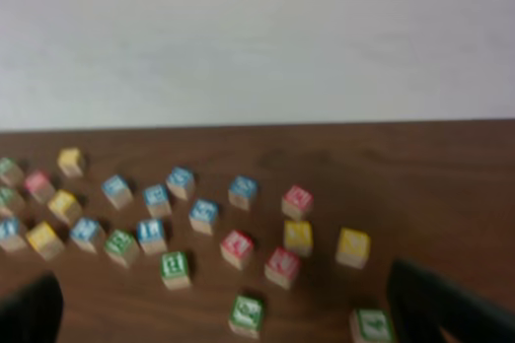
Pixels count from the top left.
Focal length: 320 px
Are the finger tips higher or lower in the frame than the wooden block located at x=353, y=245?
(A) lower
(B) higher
A
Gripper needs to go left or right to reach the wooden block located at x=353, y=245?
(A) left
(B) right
B
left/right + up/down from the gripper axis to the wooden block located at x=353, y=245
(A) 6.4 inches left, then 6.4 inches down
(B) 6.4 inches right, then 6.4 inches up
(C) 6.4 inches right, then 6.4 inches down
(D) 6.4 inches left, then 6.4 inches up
C
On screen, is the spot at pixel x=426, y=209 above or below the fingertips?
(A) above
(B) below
A
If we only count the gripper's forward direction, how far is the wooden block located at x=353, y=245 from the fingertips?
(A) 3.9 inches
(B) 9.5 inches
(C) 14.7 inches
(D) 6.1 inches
B
